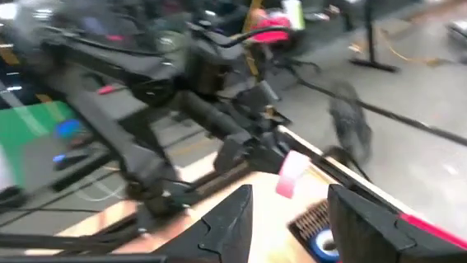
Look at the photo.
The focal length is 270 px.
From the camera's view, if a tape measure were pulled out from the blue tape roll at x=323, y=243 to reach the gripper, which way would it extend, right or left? Left.
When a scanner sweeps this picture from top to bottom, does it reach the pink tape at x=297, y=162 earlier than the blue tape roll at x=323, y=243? Yes.
